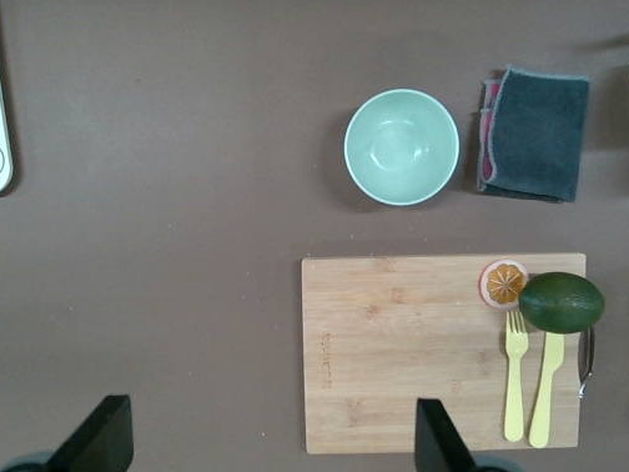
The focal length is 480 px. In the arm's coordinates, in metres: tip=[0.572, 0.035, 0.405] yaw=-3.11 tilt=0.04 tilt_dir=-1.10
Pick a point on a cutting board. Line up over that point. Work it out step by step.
Cutting board: pixel (399, 329)
Where the gripper would land: (304, 258)
Error right in the picture ~ 0.110 m
Error up in the picture ~ -0.083 m
Picture right, in the arm's axes = (cos(yaw), sin(yaw)) = (cos(-3.11), sin(-3.11)) = (-1.000, -0.032)
Picture up, in the arm's axes = (-sin(yaw), cos(yaw)) = (0.032, -1.000)
Move = error right * picture right + error up * picture up = 0.110 * (-1.000, -0.032) + (-0.083) * (0.032, -1.000) = (-0.113, 0.079) m
Goal = tip + move = (0.572, 0.035) + (-0.113, 0.079) = (0.459, 0.114) m
Length of the move = sqrt((-0.113)**2 + 0.079**2) = 0.138 m
Already lined up (within 0.02 m)? 0.138 >= 0.02, so no
